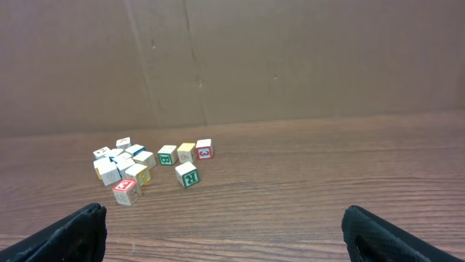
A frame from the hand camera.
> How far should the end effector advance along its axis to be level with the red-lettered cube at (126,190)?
23.2 cm or so.
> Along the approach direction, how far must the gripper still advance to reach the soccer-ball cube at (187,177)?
Estimated 26.5 cm.
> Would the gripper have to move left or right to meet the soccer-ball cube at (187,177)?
I'd say left.
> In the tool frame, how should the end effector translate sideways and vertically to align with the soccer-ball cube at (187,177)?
In the gripper frame, pointing the fingers straight at the soccer-ball cube at (187,177) calls for a shift of 7.6 cm to the left and 17.2 cm down.
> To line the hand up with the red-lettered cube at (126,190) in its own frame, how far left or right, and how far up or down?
Move 16.9 cm to the left and 17.5 cm down.
